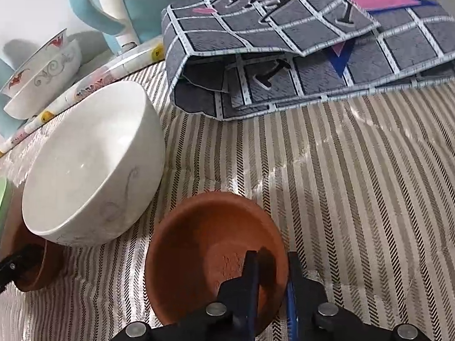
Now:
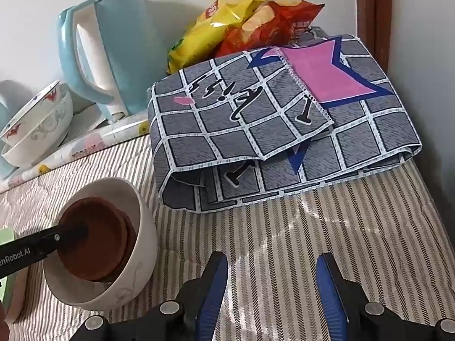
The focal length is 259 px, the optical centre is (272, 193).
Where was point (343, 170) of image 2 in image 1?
[396, 73]
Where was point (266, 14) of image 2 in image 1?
out of view
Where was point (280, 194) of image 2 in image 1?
[323, 98]
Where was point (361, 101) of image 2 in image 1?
[407, 9]
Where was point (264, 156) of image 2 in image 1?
[302, 52]
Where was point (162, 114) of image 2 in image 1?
[179, 19]
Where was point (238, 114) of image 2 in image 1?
[268, 18]
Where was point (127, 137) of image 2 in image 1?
[138, 66]
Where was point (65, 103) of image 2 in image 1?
[73, 47]
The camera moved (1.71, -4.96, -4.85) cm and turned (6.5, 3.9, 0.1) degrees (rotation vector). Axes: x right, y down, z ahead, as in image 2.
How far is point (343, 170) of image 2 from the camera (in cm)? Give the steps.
Match in image 1: (396, 73)
Lens distortion: too large to triangulate
Depth by eye ~ 22.5 cm
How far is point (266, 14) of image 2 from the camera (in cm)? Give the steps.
Match in image 1: out of view, so can't triangulate
Depth by eye ~ 25.2 cm
